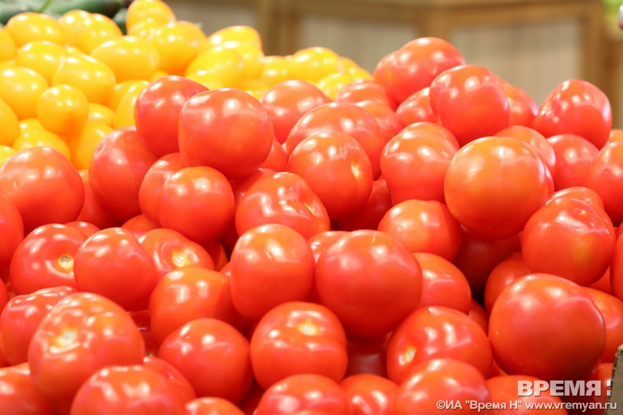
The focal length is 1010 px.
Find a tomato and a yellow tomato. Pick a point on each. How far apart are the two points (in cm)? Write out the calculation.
Tomato: pixel (80, 345), depth: about 52.1 cm
Yellow tomato: pixel (128, 57), depth: about 97.0 cm
Difference in the image plane: about 22.3 cm
Depth difference = 97.0 - 52.1 = 44.9 cm
Total distance = sqrt(difference in the image plane^2 + depth difference^2) = sqrt(22.3^2 + 44.9^2) = 50.1 cm
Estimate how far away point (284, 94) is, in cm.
74.7
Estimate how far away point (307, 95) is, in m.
0.748
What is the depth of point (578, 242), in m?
0.595
